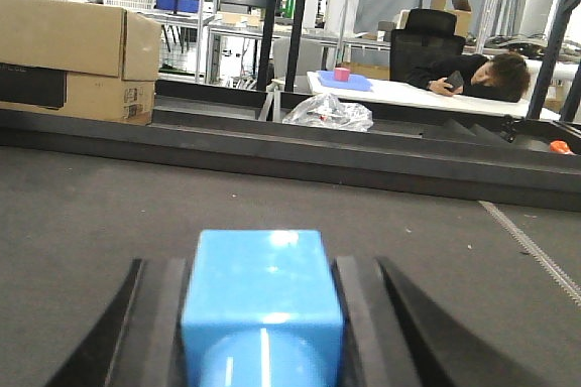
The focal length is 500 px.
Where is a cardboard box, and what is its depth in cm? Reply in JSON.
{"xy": [80, 59], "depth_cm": 95.9}
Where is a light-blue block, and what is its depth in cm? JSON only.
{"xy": [263, 320], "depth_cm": 8.5}
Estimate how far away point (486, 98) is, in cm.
233.9
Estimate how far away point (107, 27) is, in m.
0.943
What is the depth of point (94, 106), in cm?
98.5
